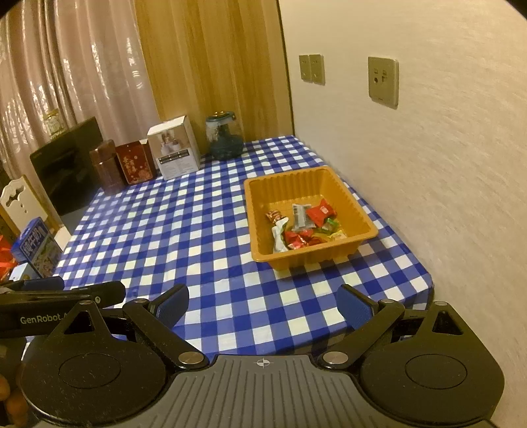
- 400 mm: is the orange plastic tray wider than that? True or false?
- False
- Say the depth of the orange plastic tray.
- The distance from the camera to the orange plastic tray comes out to 589 mm.
